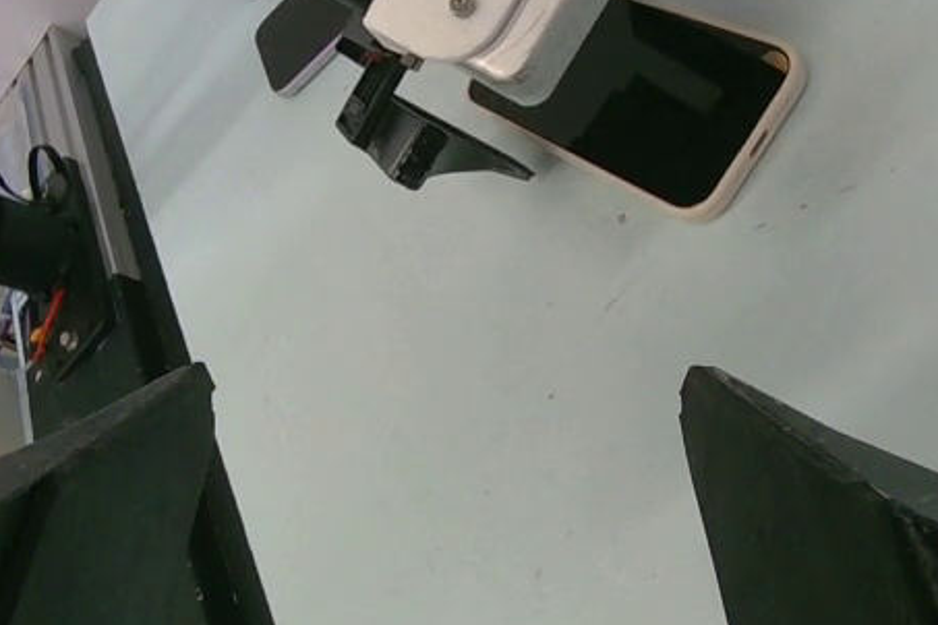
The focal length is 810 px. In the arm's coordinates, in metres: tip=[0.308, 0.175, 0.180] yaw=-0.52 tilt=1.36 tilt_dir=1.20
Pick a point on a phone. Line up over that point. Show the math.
Phone: pixel (671, 100)
Where the gripper would land: (737, 505)
Gap right in the picture: about 0.002 m
Gap up in the picture: about 0.158 m
Picture right, in the arm's axes = (cos(yaw), sin(yaw)) = (cos(-0.52), sin(-0.52)) = (0.868, -0.497)
Picture up, in the arm's axes = (-sin(yaw), cos(yaw)) = (0.497, 0.868)
Move = gap right * picture right + gap up * picture up = 0.002 * (0.868, -0.497) + 0.158 * (0.497, 0.868) = (0.080, 0.136) m
New position = tip + move = (0.308, 0.175) + (0.080, 0.136) = (0.388, 0.311) m
Distance to move = sqrt(0.080^2 + 0.136^2) = 0.158 m
Lined up before the move (within 0.02 m)? 0.158 >= 0.02, so no
